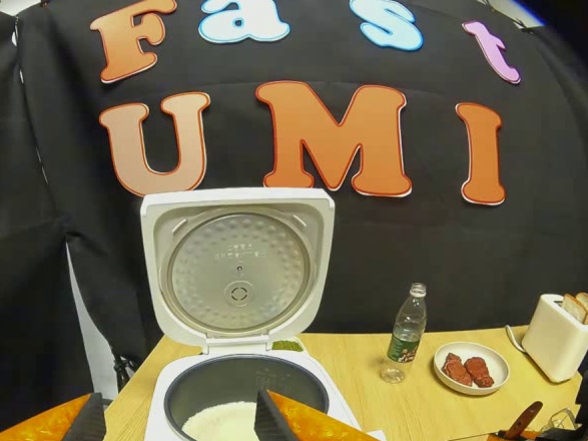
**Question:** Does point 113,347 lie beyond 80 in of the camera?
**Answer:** no

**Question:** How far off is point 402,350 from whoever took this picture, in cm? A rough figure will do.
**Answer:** approximately 55 cm

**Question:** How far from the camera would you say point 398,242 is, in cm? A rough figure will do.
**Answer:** approximately 78 cm

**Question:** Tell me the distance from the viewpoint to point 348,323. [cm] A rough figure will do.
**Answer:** approximately 82 cm

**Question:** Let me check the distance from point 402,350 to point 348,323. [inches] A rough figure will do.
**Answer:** approximately 11 in

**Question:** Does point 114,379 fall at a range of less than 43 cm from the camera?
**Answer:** no

